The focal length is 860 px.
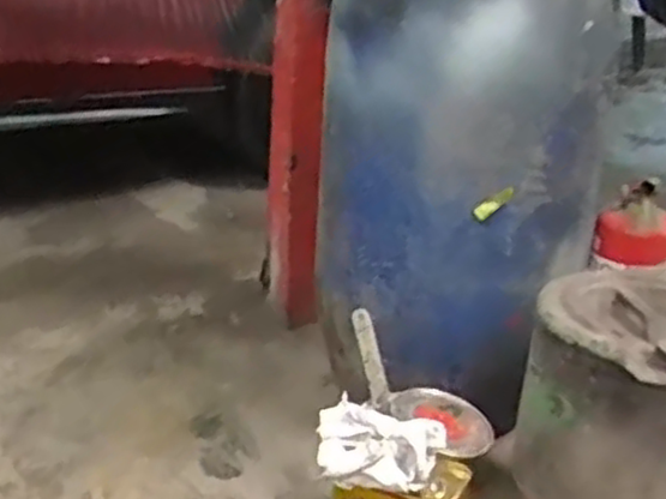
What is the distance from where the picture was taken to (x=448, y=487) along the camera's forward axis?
3.996ft

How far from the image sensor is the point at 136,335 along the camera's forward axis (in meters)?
2.051

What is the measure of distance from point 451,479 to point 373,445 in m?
0.122

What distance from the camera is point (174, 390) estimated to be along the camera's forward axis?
201.4cm

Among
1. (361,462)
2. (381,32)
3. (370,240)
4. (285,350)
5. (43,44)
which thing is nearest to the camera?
(361,462)

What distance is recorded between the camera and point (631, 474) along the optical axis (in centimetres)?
152.5

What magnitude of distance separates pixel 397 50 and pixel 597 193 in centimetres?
43.6

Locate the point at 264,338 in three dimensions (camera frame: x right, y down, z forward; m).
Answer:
(-0.168, 0.219, 2.094)

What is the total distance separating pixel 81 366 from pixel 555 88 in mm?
1277

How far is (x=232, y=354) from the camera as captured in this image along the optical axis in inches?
82.28

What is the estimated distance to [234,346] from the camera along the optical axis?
2109 mm

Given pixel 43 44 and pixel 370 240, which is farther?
pixel 43 44

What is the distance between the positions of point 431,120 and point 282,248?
81.3cm

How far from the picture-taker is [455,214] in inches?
59.24

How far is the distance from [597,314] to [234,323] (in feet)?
3.271

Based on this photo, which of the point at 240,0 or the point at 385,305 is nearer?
the point at 385,305

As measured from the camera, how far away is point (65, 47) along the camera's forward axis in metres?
2.488

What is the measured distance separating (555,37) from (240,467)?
991 mm

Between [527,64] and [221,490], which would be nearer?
[527,64]

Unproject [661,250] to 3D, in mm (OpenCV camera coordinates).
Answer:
(591, 2, 1601)

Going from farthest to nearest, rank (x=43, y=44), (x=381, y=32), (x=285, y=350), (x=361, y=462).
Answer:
(x=43, y=44) > (x=285, y=350) > (x=381, y=32) > (x=361, y=462)

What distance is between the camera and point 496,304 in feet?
5.135

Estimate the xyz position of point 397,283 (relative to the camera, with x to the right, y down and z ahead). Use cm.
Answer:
(11.8, 6.3, 159.2)
